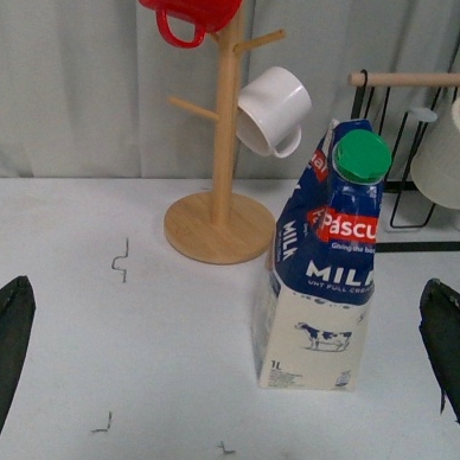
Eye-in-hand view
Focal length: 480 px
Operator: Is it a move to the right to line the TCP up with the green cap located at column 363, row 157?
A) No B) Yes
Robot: B) Yes
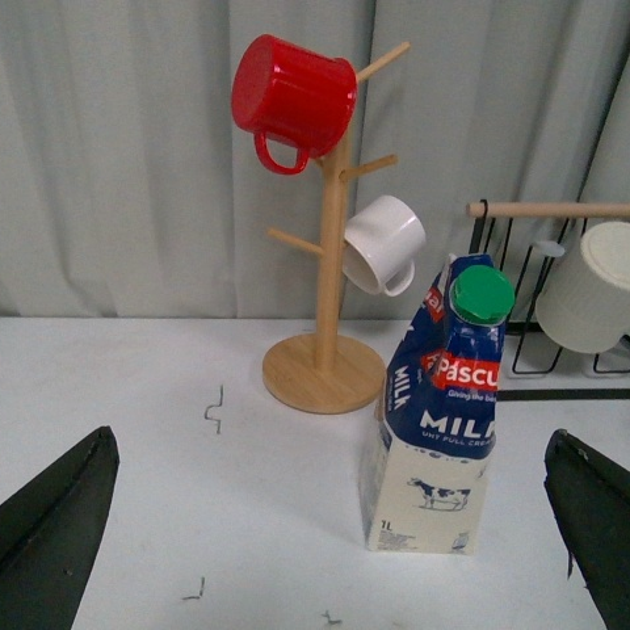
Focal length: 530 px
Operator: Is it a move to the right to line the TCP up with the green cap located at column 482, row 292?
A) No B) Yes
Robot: B) Yes
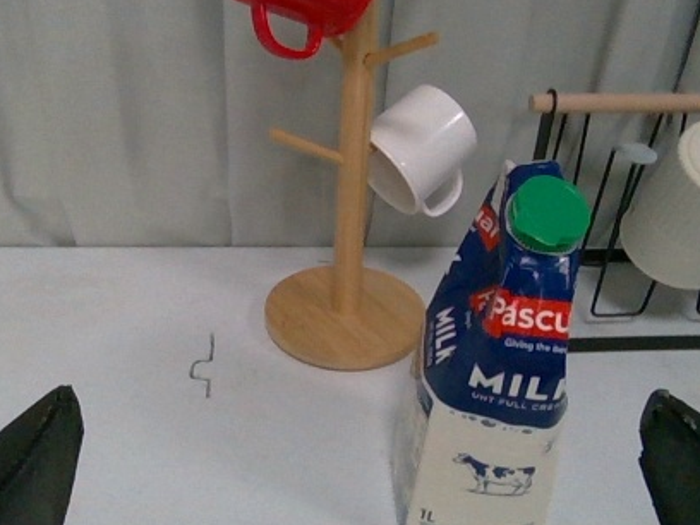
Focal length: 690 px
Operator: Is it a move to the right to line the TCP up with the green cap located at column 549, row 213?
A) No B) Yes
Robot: B) Yes
